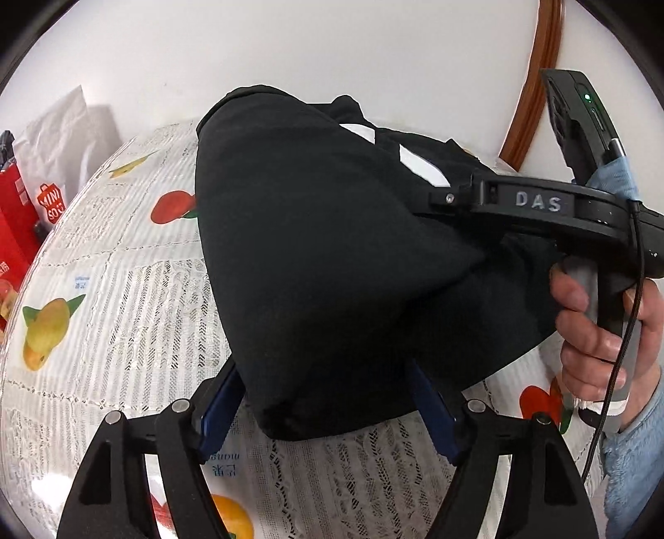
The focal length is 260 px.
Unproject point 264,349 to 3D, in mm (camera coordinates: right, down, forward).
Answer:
(-24, 24, 95)

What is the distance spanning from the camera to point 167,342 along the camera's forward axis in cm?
11.7

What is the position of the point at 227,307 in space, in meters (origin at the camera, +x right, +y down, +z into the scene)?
(-0.043, 0.009, 0.103)

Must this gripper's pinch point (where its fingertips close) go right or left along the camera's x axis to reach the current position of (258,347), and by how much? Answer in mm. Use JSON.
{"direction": "left", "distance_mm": 27}

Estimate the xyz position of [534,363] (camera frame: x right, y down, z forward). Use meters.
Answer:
(0.152, 0.056, 0.135)

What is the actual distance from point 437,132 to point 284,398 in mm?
646

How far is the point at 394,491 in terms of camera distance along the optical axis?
0.086 meters

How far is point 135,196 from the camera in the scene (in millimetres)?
198

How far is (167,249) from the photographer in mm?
159

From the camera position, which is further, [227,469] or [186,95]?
[186,95]

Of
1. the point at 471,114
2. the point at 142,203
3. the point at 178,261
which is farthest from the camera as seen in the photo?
the point at 471,114

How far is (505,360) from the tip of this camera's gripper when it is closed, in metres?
0.117

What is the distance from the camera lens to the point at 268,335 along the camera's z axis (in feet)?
0.313

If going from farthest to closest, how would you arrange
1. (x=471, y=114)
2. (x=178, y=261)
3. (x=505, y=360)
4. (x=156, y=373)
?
(x=471, y=114) > (x=178, y=261) > (x=505, y=360) > (x=156, y=373)

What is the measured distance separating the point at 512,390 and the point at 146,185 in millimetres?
373

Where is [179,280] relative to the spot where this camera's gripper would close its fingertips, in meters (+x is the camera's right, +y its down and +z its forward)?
(-0.094, -0.039, 0.014)

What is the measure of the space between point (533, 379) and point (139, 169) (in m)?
0.448

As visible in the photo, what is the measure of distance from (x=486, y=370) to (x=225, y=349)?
0.489 feet

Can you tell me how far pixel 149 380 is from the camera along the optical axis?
0.333 feet

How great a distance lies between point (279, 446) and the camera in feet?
0.310

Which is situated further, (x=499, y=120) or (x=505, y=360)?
(x=499, y=120)

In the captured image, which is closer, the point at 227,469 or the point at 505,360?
the point at 227,469

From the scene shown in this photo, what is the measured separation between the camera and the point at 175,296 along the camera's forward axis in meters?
0.136

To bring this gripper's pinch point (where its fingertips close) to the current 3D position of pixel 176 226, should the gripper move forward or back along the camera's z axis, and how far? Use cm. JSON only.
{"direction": "forward", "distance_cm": 4.5}

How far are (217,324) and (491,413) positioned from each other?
13.3 cm

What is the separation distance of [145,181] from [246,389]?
10.35 inches

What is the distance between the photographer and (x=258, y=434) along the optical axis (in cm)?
9.7
